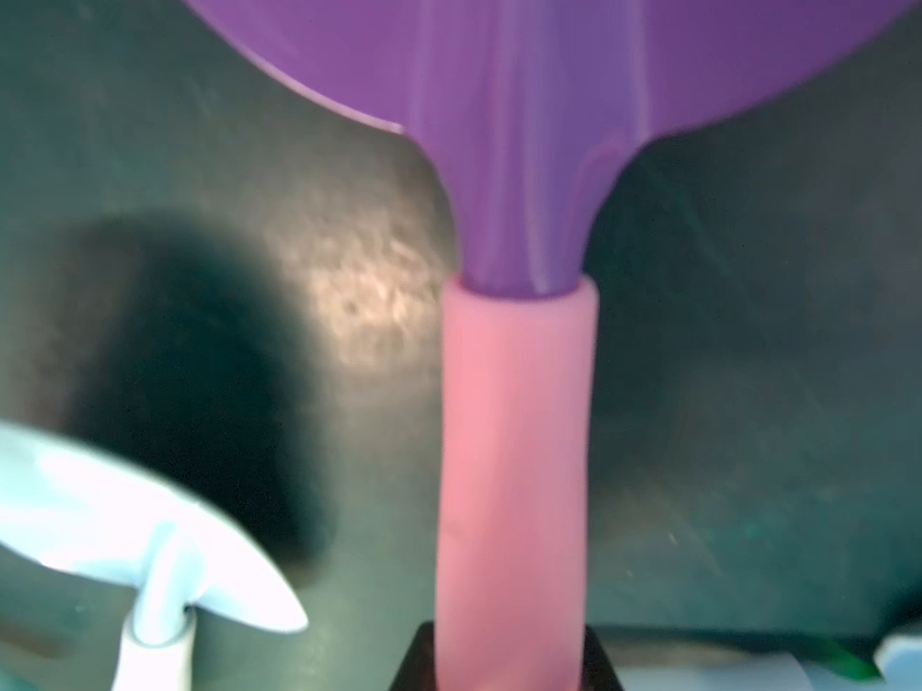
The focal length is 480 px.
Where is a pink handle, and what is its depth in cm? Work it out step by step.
Pixel: (484, 657)
Edge pixels: (438, 555), (585, 559)
Apparent size = √((585 - 438)² + (559 - 555)²) = 147 px
True size ≈ 2.0 cm
Depth = focal length · true size / apparent size = 480 · 2.0 / 147 = 6.5 cm
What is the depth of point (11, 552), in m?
0.136
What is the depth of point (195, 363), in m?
0.084
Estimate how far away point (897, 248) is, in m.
0.062
